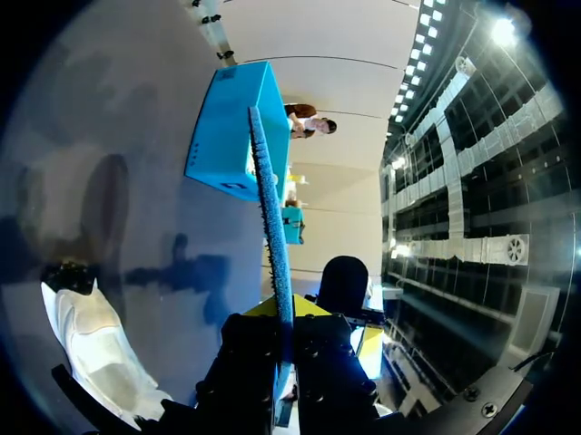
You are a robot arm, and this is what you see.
Q: please estimate depth for the spot at (172, 196)
Report lengths in cm. Just the number.
A: 32
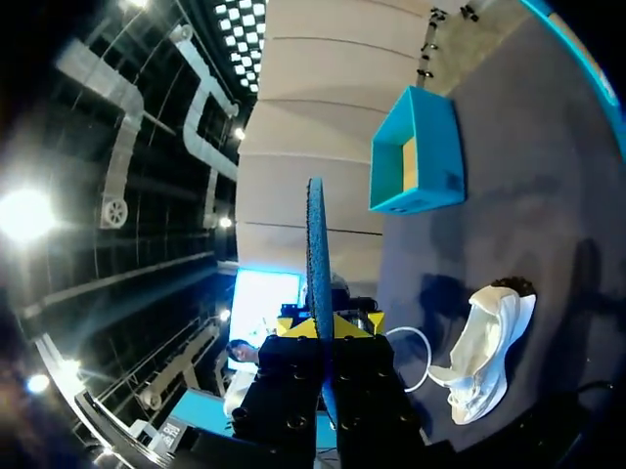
Q: please estimate depth for the spot at (230, 400)
Report lengths in cm. Just the number.
A: 38
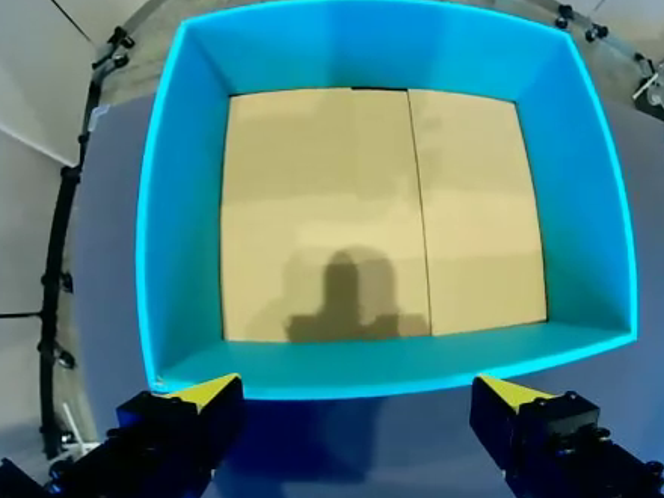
Q: please estimate depth for the spot at (308, 323)
Report lengths in cm. Just the number.
A: 31
